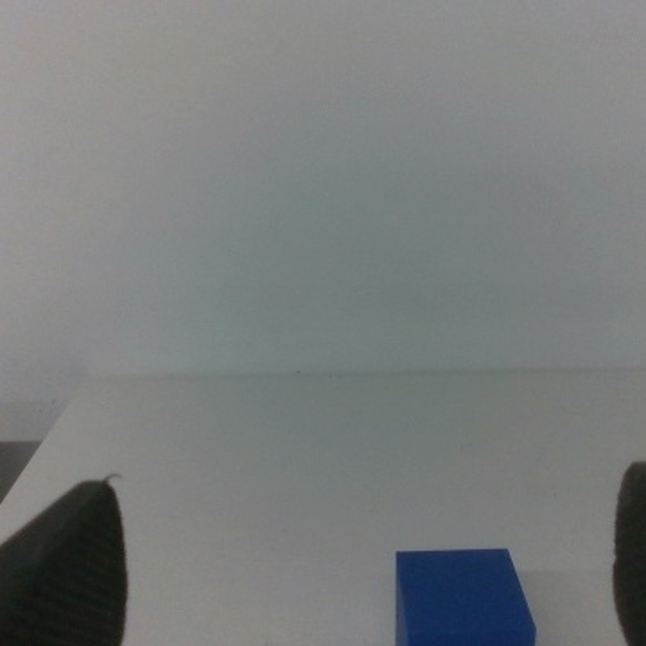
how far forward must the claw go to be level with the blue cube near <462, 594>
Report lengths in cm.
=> about 17.6 cm
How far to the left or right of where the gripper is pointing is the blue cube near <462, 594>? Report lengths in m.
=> right by 0.046 m
